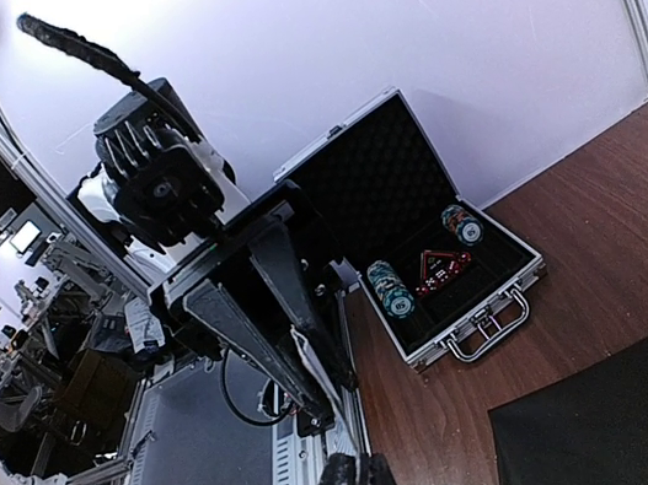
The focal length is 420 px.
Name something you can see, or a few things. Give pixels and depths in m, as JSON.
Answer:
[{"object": "open case", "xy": [444, 278], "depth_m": 0.544}]

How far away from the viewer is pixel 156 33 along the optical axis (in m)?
0.523

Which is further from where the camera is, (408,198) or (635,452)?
(408,198)

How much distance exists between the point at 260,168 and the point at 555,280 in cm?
45.4

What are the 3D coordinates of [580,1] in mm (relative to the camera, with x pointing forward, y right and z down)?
(513, 414, -400)

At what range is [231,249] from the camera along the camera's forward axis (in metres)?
0.197

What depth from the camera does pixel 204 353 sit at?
0.732 feet

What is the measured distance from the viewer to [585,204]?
49.1cm

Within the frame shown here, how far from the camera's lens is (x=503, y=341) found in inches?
17.11

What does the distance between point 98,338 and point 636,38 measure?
4.479 feet

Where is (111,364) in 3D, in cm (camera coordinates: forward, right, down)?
(286.3, -166.0, 93.0)

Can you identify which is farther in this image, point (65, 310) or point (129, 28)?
point (65, 310)

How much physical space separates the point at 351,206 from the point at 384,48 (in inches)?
9.42

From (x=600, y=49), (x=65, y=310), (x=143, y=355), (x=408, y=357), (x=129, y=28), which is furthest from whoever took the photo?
(x=65, y=310)

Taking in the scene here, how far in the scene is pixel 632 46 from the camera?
21.47 inches

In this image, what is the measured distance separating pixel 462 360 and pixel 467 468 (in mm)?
127

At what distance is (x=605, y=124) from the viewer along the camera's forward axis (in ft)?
1.875

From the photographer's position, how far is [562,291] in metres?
0.427
